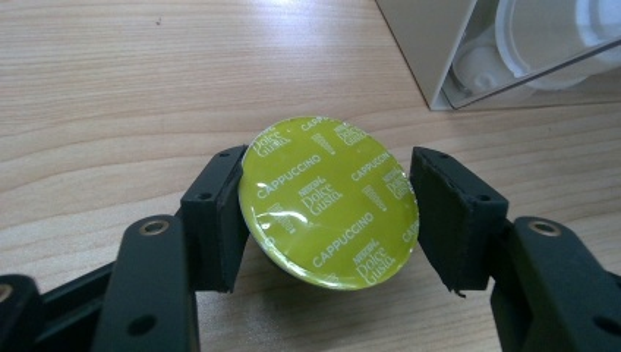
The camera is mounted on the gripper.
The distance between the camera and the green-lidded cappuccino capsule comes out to 3.0 inches.
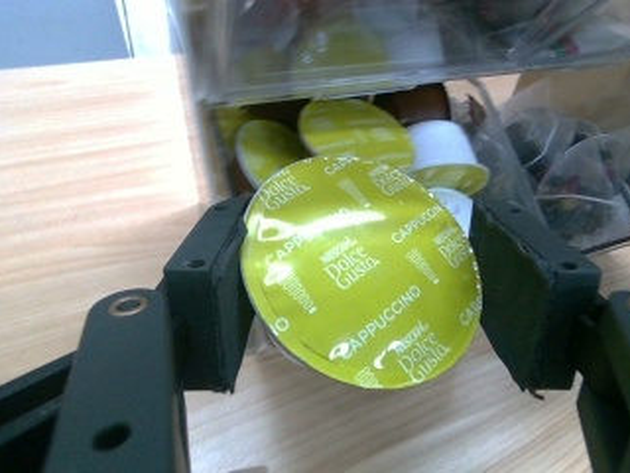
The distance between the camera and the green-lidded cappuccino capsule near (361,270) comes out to 3.0 inches.
